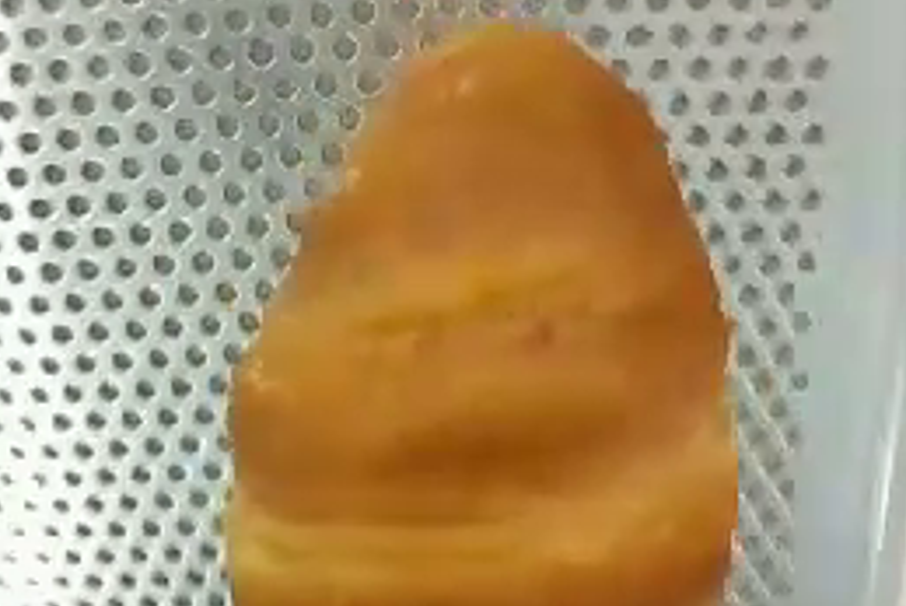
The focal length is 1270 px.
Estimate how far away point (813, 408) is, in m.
0.275
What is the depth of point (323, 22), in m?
0.239
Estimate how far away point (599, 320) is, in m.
0.100
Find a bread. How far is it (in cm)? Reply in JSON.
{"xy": [484, 467], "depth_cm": 9.9}
